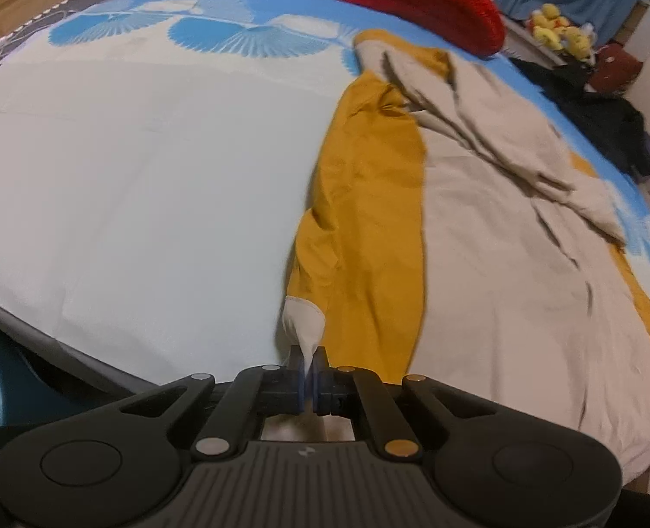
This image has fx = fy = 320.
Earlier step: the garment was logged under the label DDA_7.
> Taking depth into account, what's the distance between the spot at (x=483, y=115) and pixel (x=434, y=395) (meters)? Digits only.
0.447
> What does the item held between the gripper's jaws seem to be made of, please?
Fabric
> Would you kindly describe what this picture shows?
A black two-fingered gripper is holding the end of a yellow and beige garment spread on a bed with a white and blue sheet, with a red item and some yellow plush toys in the background.
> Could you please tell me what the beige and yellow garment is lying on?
A bed
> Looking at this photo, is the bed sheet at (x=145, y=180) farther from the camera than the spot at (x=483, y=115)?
no
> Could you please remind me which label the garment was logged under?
DDA_7
